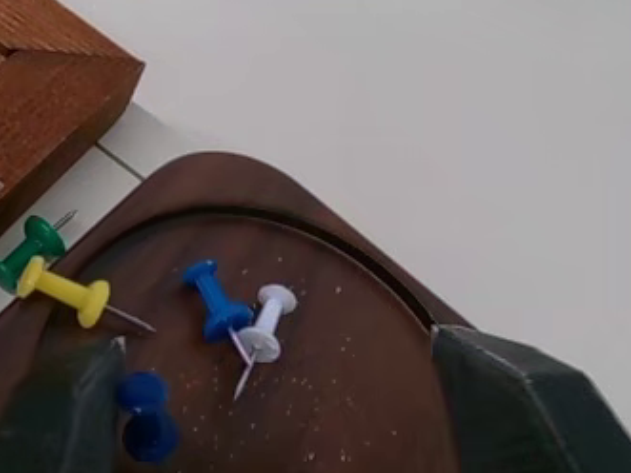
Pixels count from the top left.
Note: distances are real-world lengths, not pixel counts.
Prompt: What's the straight distance from the spot at pixel (580,391) over to the spot at pixel (265,309)?
Response: About 74 millimeters.

Prompt: The spot at pixel (161,283) vs the spot at pixel (100,353), which is nearer the lens?
Response: The spot at pixel (100,353).

Prompt: What is the distance between the spot at pixel (161,283) and the spot at pixel (21,386), measured point to point?
Response: About 54 millimeters.

